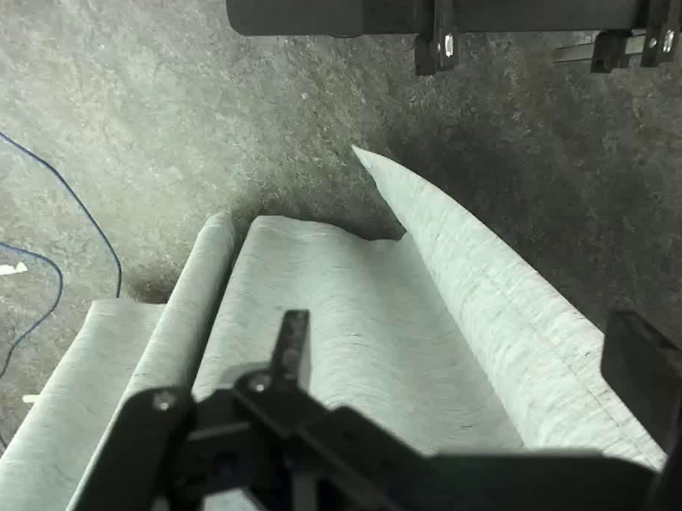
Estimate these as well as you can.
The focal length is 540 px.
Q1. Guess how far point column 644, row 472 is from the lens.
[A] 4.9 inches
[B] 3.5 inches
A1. B

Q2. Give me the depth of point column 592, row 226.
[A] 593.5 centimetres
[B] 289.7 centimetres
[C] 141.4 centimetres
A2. C

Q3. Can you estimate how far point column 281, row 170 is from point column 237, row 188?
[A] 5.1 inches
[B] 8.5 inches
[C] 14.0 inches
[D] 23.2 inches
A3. A

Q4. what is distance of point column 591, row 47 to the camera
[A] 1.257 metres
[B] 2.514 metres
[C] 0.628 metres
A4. C

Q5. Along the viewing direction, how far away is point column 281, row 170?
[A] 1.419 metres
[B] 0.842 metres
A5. A

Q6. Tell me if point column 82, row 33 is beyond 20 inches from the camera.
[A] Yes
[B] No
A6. A

